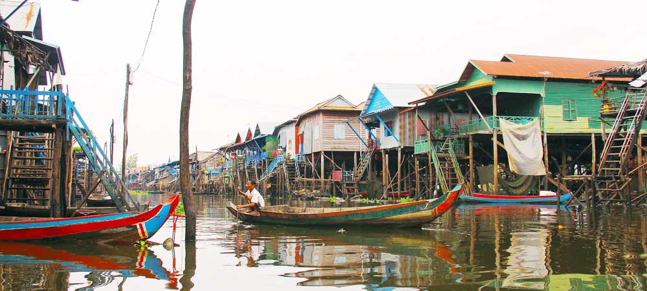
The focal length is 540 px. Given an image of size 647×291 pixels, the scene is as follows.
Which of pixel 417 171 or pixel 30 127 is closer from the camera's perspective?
pixel 30 127

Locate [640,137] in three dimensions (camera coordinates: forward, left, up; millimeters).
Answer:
(22281, -13131, 335)

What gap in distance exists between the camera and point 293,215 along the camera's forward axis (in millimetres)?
13484

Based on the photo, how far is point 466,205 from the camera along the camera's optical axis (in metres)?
21.8

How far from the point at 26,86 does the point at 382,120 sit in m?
18.2

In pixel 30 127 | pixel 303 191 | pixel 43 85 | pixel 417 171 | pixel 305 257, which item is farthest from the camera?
pixel 303 191

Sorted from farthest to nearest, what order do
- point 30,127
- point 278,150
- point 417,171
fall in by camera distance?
point 278,150
point 417,171
point 30,127

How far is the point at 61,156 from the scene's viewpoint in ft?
37.9

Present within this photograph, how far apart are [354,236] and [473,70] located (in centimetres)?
1435

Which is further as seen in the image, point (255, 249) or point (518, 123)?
point (518, 123)

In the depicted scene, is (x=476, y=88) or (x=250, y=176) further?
(x=250, y=176)

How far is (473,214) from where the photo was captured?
17.3 metres

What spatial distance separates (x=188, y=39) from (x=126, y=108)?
39.4 feet

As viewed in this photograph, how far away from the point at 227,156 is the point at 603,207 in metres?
51.8

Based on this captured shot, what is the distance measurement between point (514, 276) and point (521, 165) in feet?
52.7

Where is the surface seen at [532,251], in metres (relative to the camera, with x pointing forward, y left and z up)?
(9.10, -3.53, -1.79)

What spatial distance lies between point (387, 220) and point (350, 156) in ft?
77.5

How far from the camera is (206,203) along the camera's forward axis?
3144 cm

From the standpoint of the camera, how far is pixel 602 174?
61.3 ft

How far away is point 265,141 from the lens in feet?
151

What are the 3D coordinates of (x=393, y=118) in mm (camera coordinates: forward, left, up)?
(28312, -3691, 1412)

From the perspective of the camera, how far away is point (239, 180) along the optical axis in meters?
45.6

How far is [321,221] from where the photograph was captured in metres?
13.0
